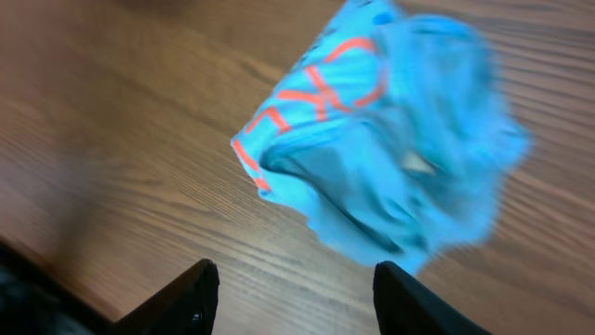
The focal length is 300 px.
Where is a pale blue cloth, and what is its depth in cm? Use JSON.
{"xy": [389, 171], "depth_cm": 25.6}
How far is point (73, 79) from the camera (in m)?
0.367
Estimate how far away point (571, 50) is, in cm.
22.5
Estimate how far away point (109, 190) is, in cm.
36.7
